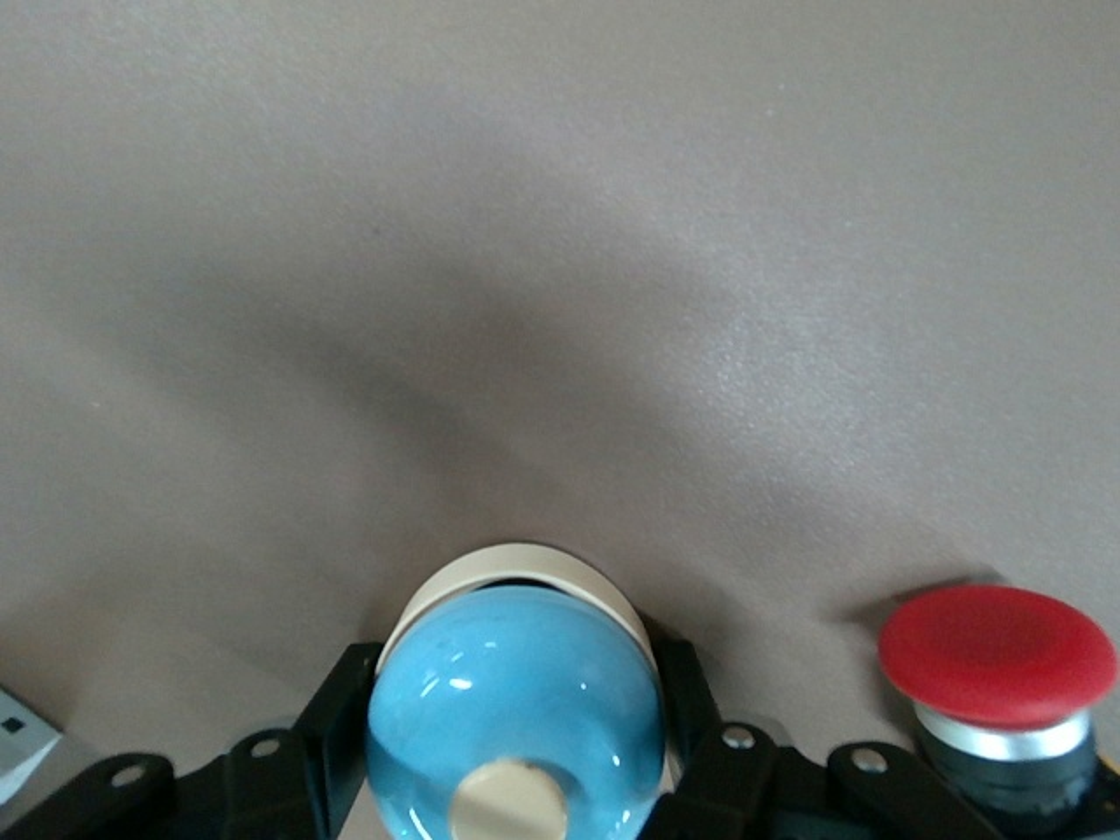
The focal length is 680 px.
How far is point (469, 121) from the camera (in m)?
0.131
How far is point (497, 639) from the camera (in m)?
0.120
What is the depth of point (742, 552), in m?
0.142
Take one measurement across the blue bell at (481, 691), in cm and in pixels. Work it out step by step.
Real size ≈ 5.4 cm
Edge pixels: (373, 691), (662, 691)
Apparent size = 662 − 373 = 289 px
